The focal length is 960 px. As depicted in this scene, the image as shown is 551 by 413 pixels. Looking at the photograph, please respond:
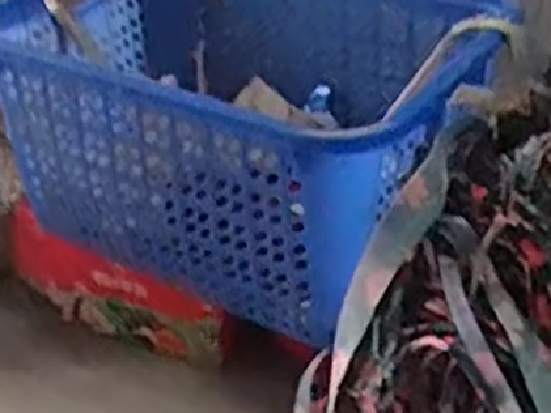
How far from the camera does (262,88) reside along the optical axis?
1.459 meters

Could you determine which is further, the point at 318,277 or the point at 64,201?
the point at 64,201

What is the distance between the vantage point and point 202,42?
1521mm

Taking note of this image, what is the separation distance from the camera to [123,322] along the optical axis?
131.7 centimetres

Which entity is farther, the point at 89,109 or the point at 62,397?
the point at 62,397

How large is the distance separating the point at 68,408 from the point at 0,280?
0.818 ft

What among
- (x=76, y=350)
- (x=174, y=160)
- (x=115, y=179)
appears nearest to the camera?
(x=174, y=160)

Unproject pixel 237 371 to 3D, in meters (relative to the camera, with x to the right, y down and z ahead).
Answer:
(-0.048, 0.209, 1.212)

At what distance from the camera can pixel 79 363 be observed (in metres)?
1.302

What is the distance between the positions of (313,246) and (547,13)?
0.503 meters

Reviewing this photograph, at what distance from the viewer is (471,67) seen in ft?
3.552

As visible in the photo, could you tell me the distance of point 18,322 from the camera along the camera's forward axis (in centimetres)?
135.4

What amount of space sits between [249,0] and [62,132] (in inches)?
17.78

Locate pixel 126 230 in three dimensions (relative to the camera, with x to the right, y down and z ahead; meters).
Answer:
(-0.197, 0.032, 1.257)

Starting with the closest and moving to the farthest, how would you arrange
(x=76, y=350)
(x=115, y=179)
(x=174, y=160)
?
(x=174, y=160), (x=115, y=179), (x=76, y=350)

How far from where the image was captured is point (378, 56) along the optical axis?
4.583 feet

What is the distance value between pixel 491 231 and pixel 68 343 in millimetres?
658

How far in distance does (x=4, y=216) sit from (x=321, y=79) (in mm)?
504

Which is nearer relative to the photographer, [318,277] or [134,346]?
[318,277]

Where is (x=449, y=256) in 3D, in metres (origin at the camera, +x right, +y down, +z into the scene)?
(0.179, 0.052, 1.000)

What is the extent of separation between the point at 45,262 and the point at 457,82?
647mm

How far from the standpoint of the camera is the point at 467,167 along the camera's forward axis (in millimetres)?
1121

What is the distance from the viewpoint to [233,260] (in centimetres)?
112.6
